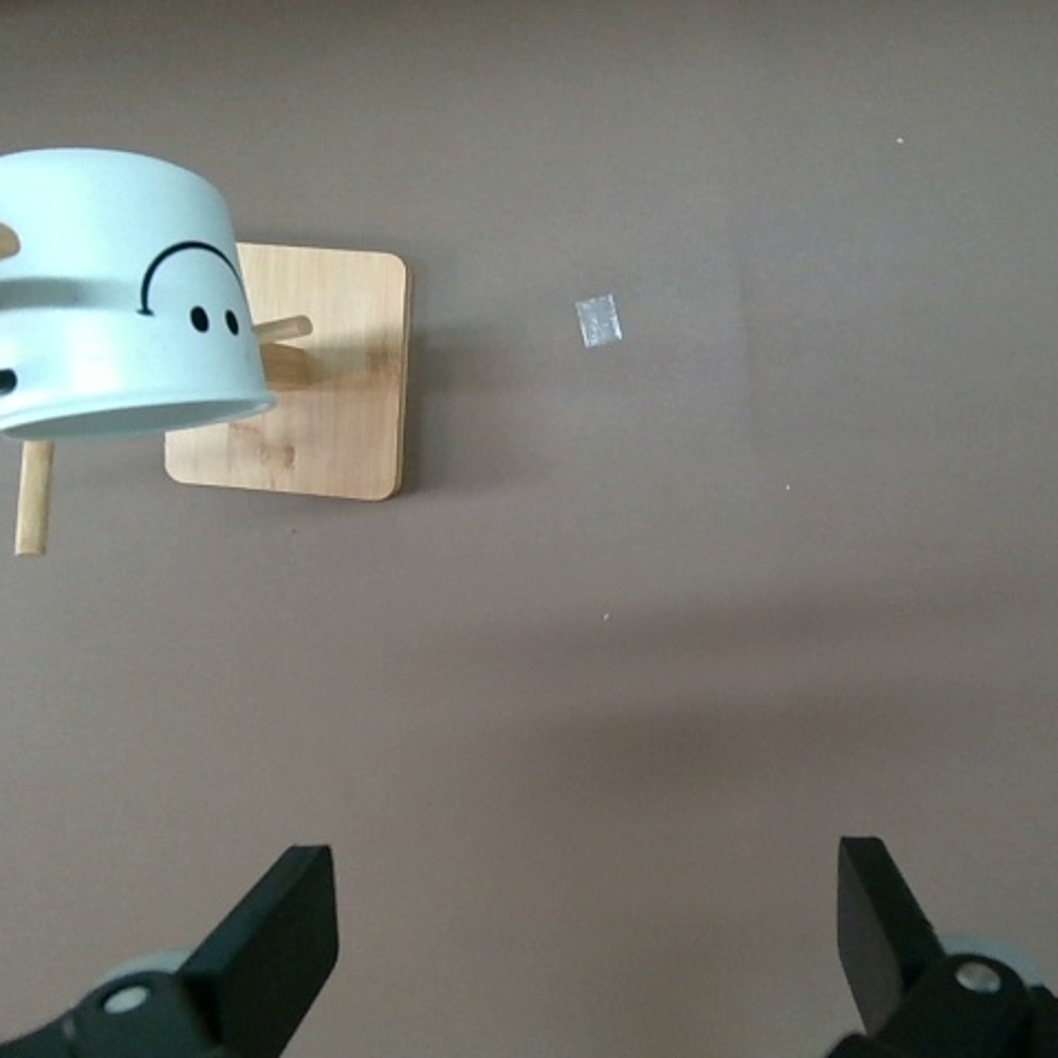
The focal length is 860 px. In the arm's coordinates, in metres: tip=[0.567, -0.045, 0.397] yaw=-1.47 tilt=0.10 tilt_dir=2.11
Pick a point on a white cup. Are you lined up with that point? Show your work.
White cup: at (113, 325)
Where the gripper would land: (685, 553)
Error right in the image ≈ -0.176 m
Error up in the image ≈ 0.120 m
Image right, in the arm's axes = (cos(yaw), sin(yaw)) = (cos(-1.47), sin(-1.47)) = (0.101, -0.995)
Image up, in the arm's axes = (-sin(yaw), cos(yaw)) = (0.995, 0.101)
Move = error right · image right + error up · image up = -0.176 · (0.101, -0.995) + 0.120 · (0.995, 0.101) = (0.102, 0.187) m
Goal = tip + move = (0.567, -0.045) + (0.102, 0.187) = (0.669, 0.142) m
Length of the move = √(0.102² + 0.187²) = 0.213 m
Lined up (within 0.02 m)? 0.213 ≥ 0.02, so no
